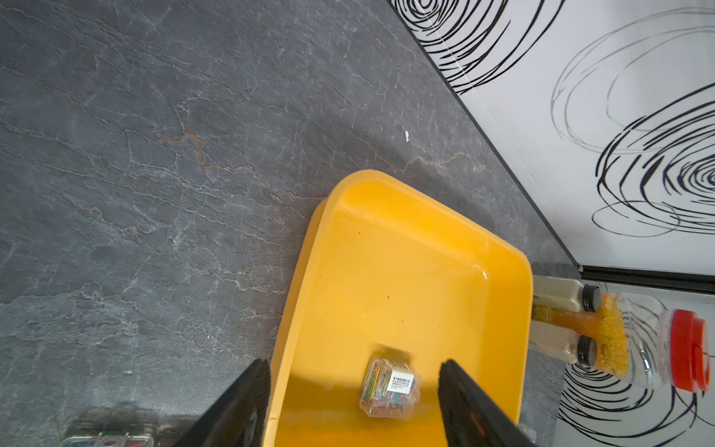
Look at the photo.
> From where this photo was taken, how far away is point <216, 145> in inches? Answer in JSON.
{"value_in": 8.6}
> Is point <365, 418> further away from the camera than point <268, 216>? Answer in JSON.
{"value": true}
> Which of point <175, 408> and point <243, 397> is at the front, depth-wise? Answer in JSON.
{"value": "point <243, 397>"}
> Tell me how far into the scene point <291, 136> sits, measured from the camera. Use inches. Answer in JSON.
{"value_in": 10.0}
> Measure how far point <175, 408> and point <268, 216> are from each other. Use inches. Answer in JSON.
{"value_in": 6.4}
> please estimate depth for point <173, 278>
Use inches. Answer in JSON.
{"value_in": 7.9}
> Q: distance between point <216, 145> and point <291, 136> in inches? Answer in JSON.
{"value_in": 2.7}
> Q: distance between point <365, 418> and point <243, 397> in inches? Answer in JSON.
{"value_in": 10.3}
